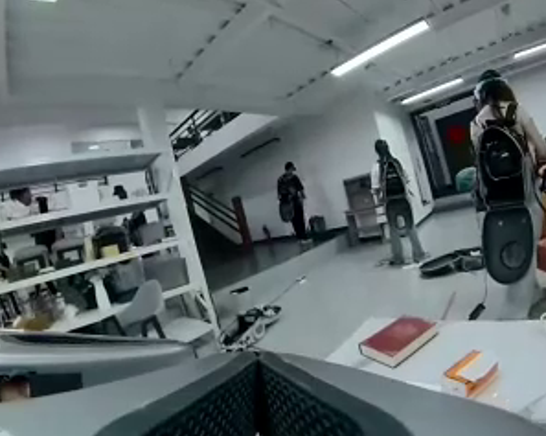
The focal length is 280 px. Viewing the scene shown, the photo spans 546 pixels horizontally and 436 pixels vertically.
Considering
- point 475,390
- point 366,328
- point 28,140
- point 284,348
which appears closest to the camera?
point 475,390

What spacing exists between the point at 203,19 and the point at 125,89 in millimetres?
1153

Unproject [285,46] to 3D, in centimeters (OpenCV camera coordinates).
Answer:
(16.8, -201.0, 295.7)

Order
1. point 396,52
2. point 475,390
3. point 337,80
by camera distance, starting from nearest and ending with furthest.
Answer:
point 475,390 → point 396,52 → point 337,80

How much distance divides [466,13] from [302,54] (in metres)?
2.048

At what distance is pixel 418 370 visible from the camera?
799mm

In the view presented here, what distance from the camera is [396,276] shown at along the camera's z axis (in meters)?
2.914

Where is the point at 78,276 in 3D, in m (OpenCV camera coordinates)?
(-1.625, 0.501, 2.001)

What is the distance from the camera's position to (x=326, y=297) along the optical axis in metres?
2.933

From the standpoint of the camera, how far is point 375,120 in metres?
4.731

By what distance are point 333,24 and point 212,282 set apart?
356.0 centimetres

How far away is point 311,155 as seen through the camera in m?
5.628

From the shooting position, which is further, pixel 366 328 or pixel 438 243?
pixel 438 243

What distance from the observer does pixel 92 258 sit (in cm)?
189.5

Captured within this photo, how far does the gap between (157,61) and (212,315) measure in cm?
262.5

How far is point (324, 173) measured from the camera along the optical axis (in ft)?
18.171

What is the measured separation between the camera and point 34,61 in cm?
179.0

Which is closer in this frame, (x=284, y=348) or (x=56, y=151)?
(x=284, y=348)

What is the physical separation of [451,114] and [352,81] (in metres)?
3.267

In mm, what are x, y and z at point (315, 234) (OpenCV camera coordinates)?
(869, 343, 5671)

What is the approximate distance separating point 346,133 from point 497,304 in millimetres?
4084

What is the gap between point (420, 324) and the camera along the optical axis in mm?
988

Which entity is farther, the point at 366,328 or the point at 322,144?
the point at 322,144
